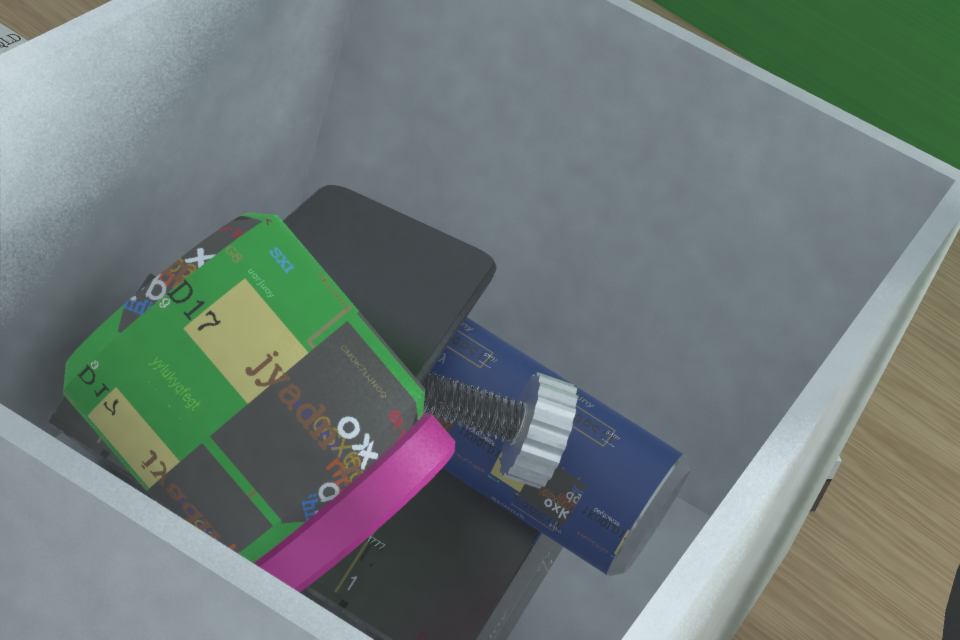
farther target (point (690, 540), the jar located at (259, 402)): point (690, 540)
distant one of point (262, 220), point (732, 587): point (732, 587)
point (89, 394) depth (cm): 54
far object point (649, 305) vs point (71, 167): point (649, 305)
point (702, 491) depth from viewpoint (cm): 90
the jar located at (259, 402)–point (262, 220) distance (cm): 6
